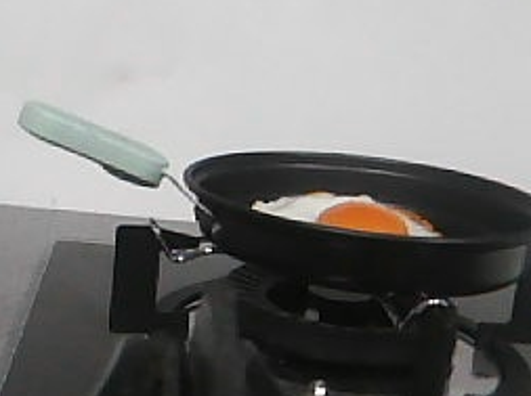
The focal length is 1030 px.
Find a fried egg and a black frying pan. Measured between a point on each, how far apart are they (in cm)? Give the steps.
Fried egg: at (370, 212), depth ~ 45.7 cm
Black frying pan: at (385, 260), depth ~ 38.8 cm
Offset in the image plane ~ 1.7 cm
Depth offset = 45.7 - 38.8 = 6.9 cm
Straight-line distance = sqrt(offset in the image plane**2 + depth offset**2) = sqrt(1.7**2 + 6.9**2) = 7.1 cm
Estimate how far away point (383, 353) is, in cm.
42.9
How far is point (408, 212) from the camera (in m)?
0.527
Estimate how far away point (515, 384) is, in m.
0.466
